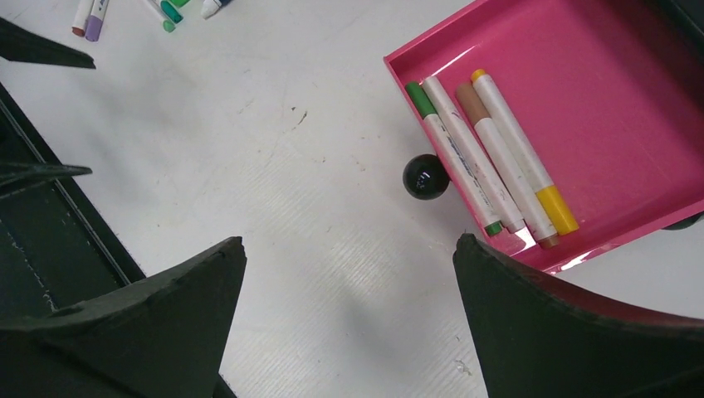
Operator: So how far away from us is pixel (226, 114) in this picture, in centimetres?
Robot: Around 40.2 cm.
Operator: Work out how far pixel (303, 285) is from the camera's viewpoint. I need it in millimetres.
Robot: Estimated at 345 mm.
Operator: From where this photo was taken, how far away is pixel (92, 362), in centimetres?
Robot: Looks like 6.2 cm.
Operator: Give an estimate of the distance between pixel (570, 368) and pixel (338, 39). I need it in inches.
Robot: Estimated: 16.2 in.
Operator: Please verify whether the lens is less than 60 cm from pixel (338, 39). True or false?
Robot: True.
